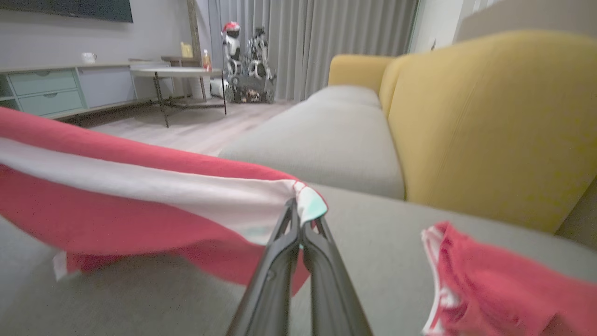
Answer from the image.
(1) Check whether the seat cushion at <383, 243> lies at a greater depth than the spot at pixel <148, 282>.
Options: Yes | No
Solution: Yes
